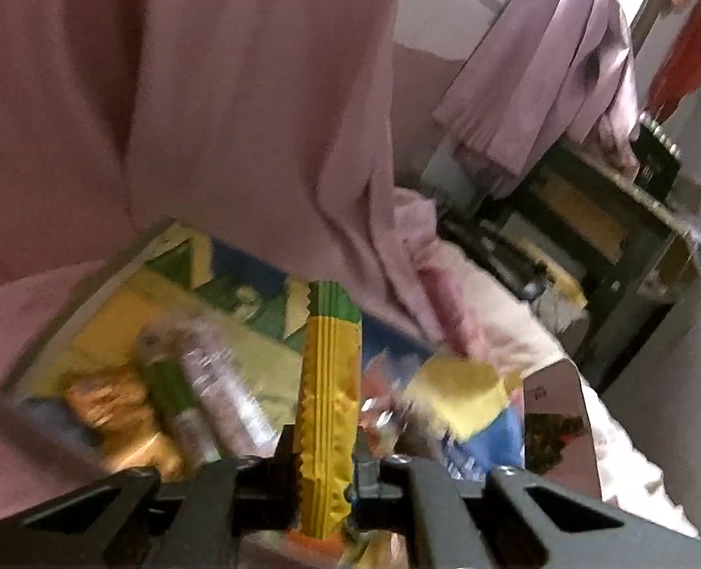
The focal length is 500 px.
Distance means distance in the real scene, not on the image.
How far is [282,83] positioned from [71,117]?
0.718 feet

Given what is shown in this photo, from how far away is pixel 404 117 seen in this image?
0.74m

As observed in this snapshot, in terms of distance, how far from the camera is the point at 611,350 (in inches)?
70.08

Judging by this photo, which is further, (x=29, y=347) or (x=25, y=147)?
(x=25, y=147)

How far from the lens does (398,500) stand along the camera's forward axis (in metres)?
0.10

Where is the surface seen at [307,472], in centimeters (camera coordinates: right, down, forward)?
(-0.8, 3.7, 9.3)

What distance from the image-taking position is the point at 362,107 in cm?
49.0

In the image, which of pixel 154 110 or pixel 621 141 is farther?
pixel 621 141

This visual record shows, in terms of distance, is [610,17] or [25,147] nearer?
[25,147]

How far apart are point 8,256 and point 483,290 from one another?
500mm

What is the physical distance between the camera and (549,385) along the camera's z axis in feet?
0.81

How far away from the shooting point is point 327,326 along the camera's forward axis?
0.11 meters

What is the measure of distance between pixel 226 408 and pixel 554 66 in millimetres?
753

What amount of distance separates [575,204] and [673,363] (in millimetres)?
1170

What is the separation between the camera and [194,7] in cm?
37.9

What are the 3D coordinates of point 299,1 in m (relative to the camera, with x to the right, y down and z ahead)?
(-0.049, -0.293, 0.451)

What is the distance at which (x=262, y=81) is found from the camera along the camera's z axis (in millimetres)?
486

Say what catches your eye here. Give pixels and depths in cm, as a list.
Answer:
- shallow grey rectangular tray (13,411): 20.5 cm
